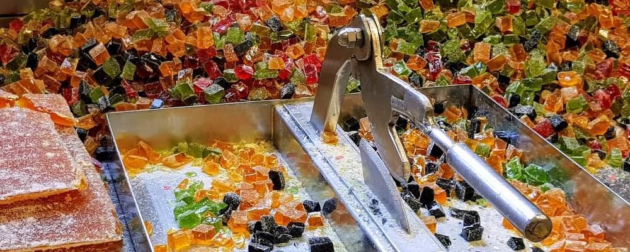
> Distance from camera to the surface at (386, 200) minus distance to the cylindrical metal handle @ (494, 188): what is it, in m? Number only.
0.188
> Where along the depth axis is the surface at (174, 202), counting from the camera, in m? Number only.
1.073
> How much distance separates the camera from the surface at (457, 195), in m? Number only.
1.127
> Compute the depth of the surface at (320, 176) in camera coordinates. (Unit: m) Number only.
1.069
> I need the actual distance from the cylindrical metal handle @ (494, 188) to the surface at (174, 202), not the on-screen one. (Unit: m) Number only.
0.411
